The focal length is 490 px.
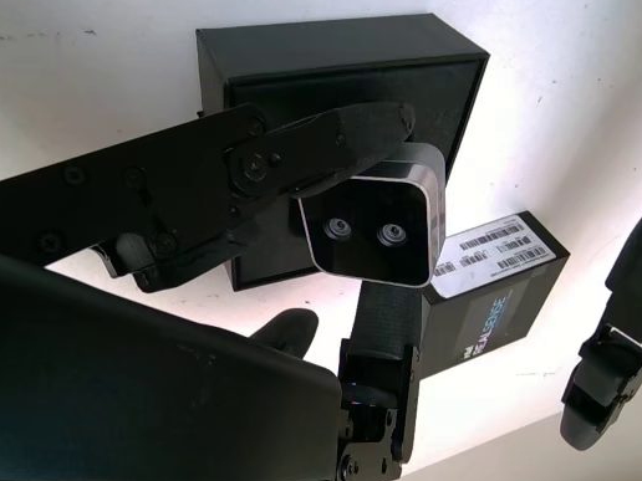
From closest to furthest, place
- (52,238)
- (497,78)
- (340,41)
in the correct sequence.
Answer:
(52,238), (340,41), (497,78)

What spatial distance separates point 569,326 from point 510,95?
0.333 metres

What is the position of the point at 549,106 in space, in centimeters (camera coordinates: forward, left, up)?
(24.2, -11.2, 6.6)

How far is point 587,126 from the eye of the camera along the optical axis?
0.267 m

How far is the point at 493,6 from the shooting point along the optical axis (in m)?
0.189

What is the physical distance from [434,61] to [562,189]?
19.2 cm

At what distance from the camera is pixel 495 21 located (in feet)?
0.638

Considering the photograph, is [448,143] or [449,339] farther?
[449,339]

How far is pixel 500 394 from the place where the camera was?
0.555 m

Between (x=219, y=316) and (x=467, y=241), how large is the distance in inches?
5.76

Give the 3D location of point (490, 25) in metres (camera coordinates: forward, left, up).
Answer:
(0.195, -0.067, 0.085)

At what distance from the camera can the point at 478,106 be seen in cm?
22.4

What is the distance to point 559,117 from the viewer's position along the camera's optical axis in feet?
0.826

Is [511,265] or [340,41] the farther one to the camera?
[511,265]

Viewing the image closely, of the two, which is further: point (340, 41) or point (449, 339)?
point (449, 339)

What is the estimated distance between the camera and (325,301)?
0.946ft

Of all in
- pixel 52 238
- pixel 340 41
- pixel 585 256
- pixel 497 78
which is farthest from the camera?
pixel 585 256

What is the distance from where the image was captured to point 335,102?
14.4 cm

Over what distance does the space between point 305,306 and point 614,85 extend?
0.199 m

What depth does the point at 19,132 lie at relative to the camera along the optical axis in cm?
15.2

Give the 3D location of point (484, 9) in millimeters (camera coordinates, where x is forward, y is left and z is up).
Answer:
(189, -62, 88)

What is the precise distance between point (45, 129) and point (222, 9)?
6.9cm

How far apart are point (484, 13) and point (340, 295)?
0.164 meters
